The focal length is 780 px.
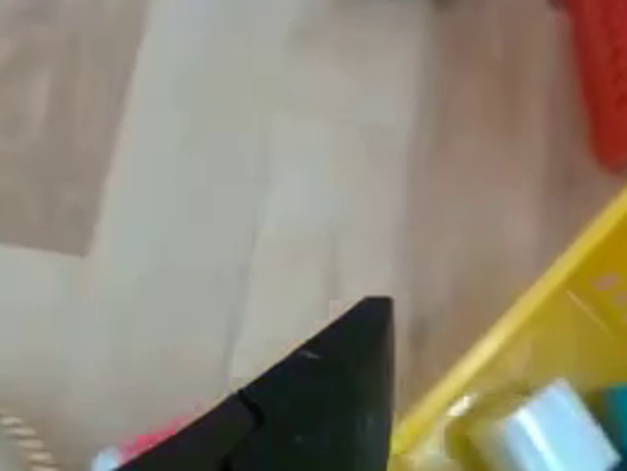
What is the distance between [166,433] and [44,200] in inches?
2.91

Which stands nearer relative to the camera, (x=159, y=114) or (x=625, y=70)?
(x=625, y=70)

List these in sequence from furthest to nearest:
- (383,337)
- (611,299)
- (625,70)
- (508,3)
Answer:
(508,3) > (611,299) > (625,70) > (383,337)

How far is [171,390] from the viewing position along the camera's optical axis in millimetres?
227

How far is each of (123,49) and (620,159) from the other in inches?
6.25

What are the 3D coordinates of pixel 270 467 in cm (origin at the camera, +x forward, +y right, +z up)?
(6.4, -0.3, -1.8)

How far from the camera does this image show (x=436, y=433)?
228 mm

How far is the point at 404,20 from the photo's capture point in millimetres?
263

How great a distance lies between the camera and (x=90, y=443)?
0.727 ft

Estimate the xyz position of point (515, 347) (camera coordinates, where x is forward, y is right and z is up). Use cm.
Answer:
(23.6, 6.2, -3.4)

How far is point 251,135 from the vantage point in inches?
9.71

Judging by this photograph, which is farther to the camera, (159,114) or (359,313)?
(159,114)

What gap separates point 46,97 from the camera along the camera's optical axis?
0.242m

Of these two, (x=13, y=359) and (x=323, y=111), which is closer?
(x=13, y=359)

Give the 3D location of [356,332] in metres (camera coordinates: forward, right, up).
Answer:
(0.094, 0.005, -0.011)

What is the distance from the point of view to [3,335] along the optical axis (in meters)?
0.226

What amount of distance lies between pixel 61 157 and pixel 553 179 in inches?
6.03

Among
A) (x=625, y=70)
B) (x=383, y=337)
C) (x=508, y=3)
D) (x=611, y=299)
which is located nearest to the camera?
(x=383, y=337)

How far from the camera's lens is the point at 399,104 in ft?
0.837

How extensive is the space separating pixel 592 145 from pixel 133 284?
0.155 meters

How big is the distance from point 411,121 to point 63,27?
10.9 cm

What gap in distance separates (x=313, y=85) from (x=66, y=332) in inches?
4.05

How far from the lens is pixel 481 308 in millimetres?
242
